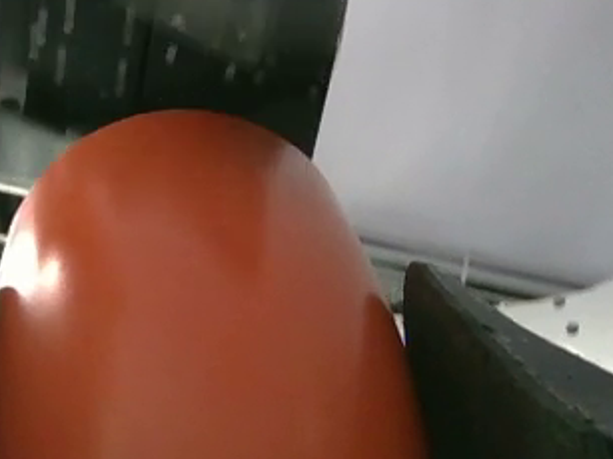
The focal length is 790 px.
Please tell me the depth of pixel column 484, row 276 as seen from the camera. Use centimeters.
80.2 centimeters.
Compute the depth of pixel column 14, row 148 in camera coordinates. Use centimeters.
Somewhere near 20.5 centimeters.
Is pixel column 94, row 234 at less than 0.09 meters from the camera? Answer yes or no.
No
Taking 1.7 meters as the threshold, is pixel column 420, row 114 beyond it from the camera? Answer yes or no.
No
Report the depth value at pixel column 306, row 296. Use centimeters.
Its depth is about 12.1 centimeters.
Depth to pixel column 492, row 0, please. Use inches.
It's about 25.4 inches away.
